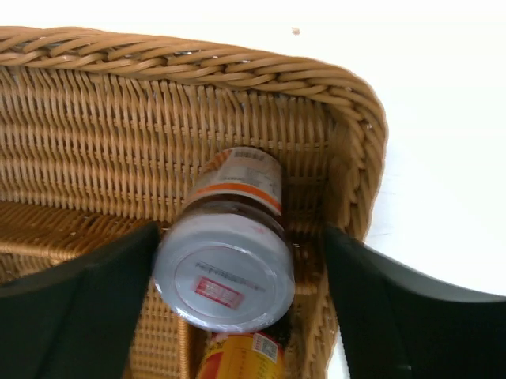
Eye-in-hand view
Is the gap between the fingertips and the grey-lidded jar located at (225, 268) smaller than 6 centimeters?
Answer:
Yes.
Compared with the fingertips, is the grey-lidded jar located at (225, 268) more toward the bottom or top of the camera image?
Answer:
Bottom.
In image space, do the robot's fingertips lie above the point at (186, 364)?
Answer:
Yes.
